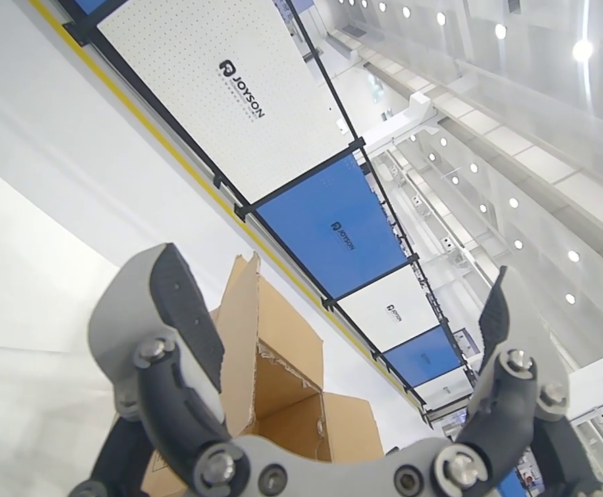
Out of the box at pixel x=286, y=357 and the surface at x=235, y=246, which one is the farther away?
surface at x=235, y=246
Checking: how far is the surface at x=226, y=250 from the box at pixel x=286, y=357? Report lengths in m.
1.79
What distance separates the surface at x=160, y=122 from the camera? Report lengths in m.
2.32
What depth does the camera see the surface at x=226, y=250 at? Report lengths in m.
2.30
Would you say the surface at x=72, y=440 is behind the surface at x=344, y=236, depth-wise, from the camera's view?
No.
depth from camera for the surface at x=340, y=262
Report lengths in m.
3.20
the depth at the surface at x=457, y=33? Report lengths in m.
7.54
